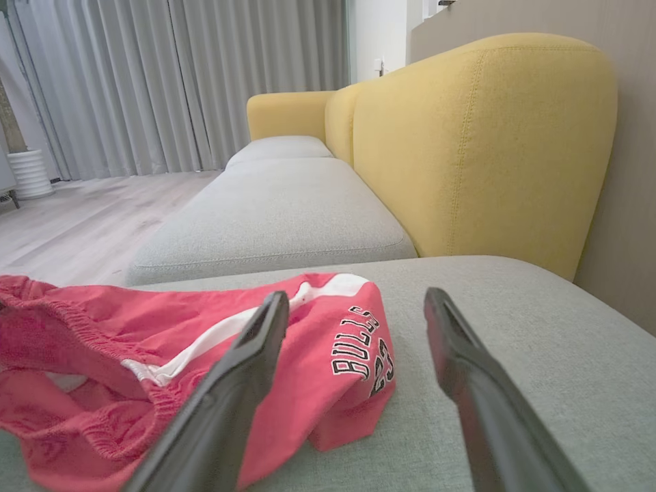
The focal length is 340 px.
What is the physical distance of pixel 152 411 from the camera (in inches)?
8.04

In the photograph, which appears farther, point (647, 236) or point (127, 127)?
point (127, 127)

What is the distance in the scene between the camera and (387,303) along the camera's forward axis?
35.8 cm

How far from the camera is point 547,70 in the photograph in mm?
511

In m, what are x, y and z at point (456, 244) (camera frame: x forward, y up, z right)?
(0.613, 0.003, 0.240)

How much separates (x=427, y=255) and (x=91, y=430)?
59.9cm

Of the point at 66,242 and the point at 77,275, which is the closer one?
the point at 77,275

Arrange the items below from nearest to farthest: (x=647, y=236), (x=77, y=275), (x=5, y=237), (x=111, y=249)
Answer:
(x=647, y=236), (x=77, y=275), (x=111, y=249), (x=5, y=237)

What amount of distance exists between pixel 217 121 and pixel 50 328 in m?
3.64

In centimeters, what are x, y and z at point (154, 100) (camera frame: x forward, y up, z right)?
(338.0, 137.3, -163.7)

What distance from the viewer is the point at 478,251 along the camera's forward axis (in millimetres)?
602

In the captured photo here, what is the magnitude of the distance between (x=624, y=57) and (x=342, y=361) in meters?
0.74

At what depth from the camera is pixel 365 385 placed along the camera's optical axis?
0.20 m

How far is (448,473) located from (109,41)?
412.0cm

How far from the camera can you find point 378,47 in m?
2.23

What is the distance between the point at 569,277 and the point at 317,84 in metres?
3.33

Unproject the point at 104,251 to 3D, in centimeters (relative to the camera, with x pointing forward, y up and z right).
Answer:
(164.1, -2.7, -104.5)

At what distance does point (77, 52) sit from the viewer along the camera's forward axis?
3.21 m

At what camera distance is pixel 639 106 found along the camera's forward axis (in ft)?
1.76

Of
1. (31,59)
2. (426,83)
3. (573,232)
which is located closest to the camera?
(573,232)

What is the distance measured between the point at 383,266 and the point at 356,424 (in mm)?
280

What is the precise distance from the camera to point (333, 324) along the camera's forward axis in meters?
0.22

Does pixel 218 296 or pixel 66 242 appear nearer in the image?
pixel 218 296
